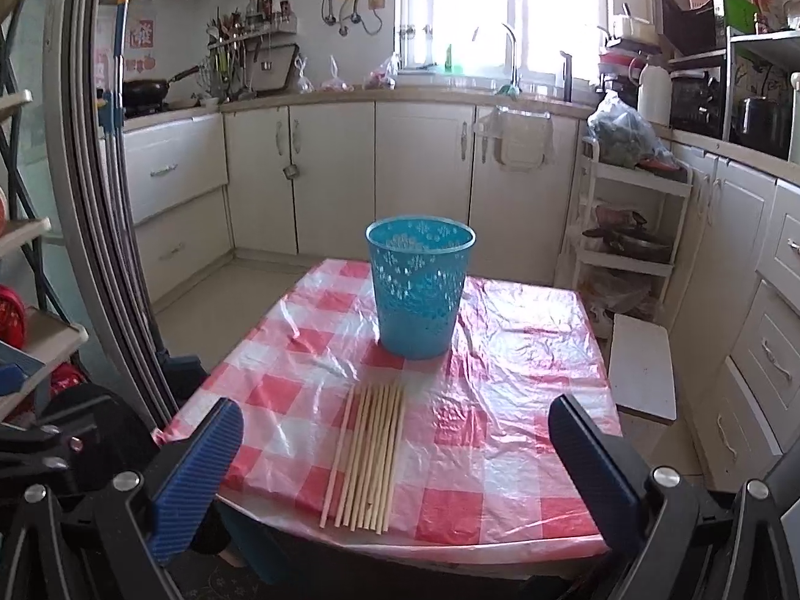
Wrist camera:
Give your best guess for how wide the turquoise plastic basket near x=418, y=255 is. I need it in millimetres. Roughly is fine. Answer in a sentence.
A grasp on the turquoise plastic basket near x=418, y=255 requires a jaw opening of about 109 millimetres.
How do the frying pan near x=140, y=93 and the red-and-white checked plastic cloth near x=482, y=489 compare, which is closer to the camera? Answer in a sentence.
The frying pan near x=140, y=93 and the red-and-white checked plastic cloth near x=482, y=489 differ in depth, and the closer of them is the red-and-white checked plastic cloth.
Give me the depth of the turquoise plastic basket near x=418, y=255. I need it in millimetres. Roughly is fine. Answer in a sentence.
From the viewpoint of this photo, the turquoise plastic basket near x=418, y=255 is 410 millimetres away.
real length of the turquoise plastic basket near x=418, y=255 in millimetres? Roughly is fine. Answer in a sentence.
A ruler laid along the turquoise plastic basket near x=418, y=255 would read about 197 millimetres.
